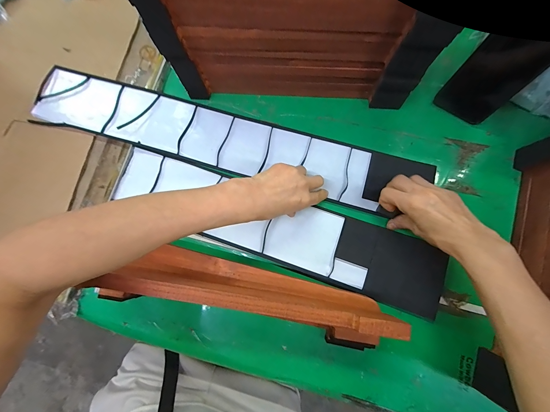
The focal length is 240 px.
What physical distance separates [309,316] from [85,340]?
118.8 centimetres

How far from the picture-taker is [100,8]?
432 millimetres

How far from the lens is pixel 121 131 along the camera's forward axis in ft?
1.235

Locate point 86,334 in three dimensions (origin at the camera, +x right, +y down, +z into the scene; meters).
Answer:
(-0.780, 0.532, 0.988)

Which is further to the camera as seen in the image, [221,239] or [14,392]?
[14,392]

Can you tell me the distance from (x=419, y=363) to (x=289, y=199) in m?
0.277

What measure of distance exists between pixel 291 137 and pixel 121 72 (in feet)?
1.044

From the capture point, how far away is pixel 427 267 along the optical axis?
1.086 feet

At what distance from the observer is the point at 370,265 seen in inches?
13.24

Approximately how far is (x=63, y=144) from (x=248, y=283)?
0.369 metres

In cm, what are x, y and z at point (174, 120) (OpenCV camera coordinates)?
(-16.1, -13.7, 38.2)

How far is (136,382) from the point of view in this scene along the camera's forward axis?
405 mm

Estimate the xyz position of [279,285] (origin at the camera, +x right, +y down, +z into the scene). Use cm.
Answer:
(0.5, 9.9, 29.5)

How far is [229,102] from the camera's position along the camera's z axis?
403 mm

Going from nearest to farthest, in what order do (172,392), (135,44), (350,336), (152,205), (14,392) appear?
(152,205) → (350,336) → (172,392) → (135,44) → (14,392)

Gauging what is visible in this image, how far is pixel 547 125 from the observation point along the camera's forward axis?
0.378m

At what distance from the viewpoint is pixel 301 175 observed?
28.9cm

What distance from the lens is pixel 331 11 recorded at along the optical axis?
25.1cm

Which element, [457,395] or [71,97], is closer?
[457,395]

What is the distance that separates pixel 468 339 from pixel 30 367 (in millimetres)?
1476

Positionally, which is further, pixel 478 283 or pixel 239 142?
pixel 239 142

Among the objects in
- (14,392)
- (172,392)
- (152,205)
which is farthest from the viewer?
(14,392)

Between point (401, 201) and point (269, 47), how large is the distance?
0.850ft
